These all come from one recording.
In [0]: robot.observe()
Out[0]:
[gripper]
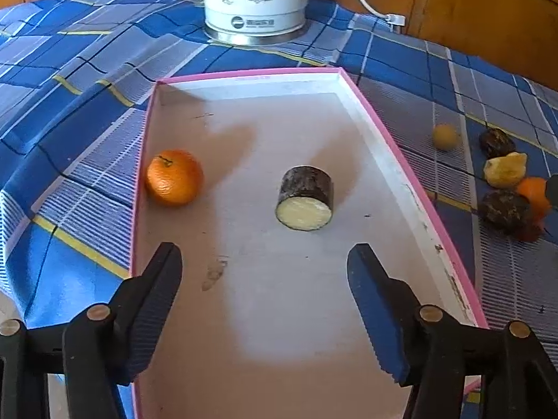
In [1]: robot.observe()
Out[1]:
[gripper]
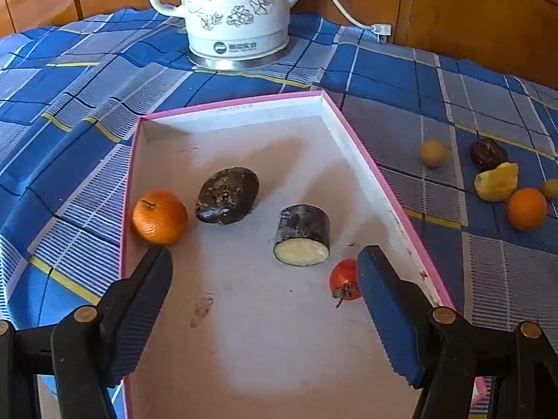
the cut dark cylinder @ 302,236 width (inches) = 1.3
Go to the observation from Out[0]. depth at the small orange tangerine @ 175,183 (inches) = 8.0
